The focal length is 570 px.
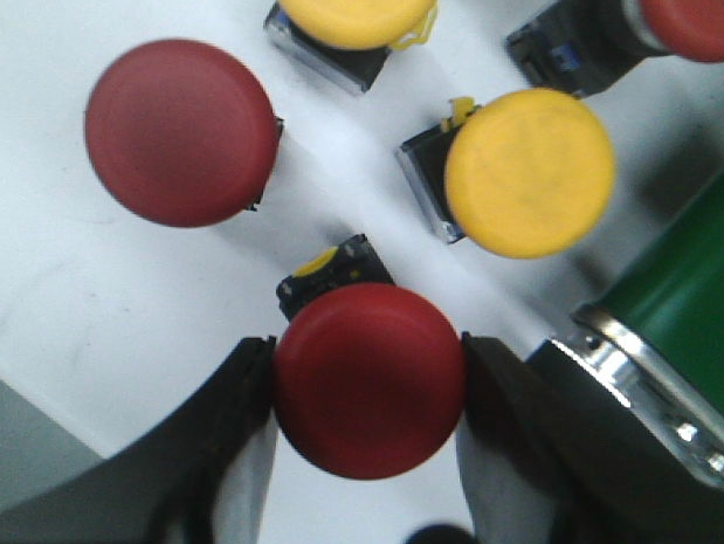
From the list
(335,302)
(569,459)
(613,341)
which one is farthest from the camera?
(613,341)

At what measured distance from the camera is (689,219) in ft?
0.485

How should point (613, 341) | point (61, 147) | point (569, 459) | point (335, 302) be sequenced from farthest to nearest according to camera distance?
1. point (61, 147)
2. point (613, 341)
3. point (335, 302)
4. point (569, 459)

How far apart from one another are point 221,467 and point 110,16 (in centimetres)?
16.0

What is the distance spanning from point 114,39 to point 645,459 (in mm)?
186

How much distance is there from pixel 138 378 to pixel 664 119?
208mm

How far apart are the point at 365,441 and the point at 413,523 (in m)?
0.130

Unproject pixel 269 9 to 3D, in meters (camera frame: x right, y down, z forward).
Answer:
(-0.030, -0.086, 0.186)

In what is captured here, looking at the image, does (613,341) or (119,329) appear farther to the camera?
(119,329)

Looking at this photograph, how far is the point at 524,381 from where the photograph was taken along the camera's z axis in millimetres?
99

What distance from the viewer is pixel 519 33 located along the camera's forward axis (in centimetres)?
18.2

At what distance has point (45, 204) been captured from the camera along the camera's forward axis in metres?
0.189

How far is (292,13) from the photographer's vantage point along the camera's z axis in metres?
0.119

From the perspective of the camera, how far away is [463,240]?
207 mm

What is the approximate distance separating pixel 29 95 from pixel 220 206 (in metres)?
0.105

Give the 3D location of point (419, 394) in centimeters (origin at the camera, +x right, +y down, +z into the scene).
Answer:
(1.1, 2.3, 11.1)

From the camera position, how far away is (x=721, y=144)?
0.687ft

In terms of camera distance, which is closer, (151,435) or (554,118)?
(151,435)

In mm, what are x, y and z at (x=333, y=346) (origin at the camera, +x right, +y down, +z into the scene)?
(-5, 14, 109)

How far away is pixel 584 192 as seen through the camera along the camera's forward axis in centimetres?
13.0

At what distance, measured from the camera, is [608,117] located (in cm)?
20.3

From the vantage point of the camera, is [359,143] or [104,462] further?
[359,143]

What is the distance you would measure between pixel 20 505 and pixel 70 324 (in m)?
0.146
